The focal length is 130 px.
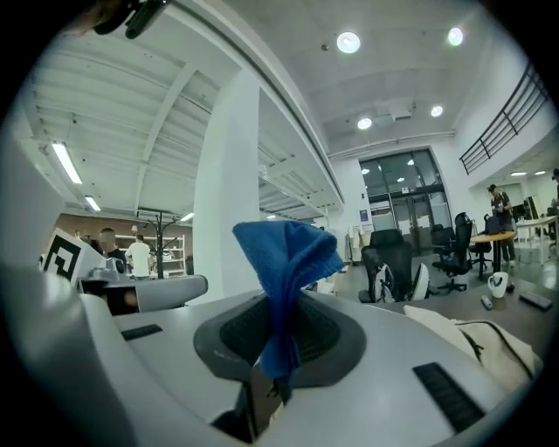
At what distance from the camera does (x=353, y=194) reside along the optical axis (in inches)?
196.39

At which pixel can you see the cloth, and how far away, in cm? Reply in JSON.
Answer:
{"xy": [284, 254], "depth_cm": 9.4}

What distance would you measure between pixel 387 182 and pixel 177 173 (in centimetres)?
690.7

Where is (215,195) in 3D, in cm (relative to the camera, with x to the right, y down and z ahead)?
(-24.9, -10.9, 45.0)

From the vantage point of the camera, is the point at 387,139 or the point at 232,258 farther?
the point at 387,139

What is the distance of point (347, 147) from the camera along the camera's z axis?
16.096 ft

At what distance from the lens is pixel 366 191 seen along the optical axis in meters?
4.719

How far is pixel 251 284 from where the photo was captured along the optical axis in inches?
19.60

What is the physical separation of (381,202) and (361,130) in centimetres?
320.3

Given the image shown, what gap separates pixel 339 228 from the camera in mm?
5223

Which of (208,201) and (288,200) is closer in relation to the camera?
(208,201)

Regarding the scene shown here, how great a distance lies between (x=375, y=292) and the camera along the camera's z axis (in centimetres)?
84.5

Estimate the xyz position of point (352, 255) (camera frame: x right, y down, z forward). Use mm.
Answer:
(2796, 1201, 4837)

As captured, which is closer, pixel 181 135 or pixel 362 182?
pixel 181 135

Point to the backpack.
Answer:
(489, 341)

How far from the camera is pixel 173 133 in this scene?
123.7 cm

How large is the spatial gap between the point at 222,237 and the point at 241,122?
595mm

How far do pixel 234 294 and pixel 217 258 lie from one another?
0.141 metres

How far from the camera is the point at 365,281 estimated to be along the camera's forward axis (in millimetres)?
3003
